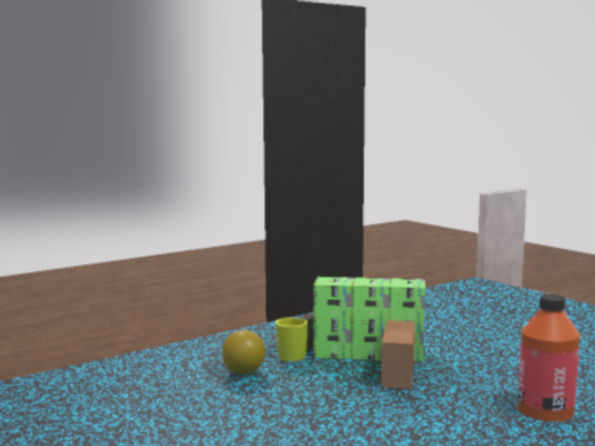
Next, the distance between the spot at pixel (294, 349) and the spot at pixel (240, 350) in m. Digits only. 0.108
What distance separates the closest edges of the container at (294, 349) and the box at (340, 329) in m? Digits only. 0.011
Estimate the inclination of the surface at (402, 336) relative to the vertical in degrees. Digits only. 89
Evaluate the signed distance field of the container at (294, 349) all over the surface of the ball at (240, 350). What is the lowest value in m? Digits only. 0.041
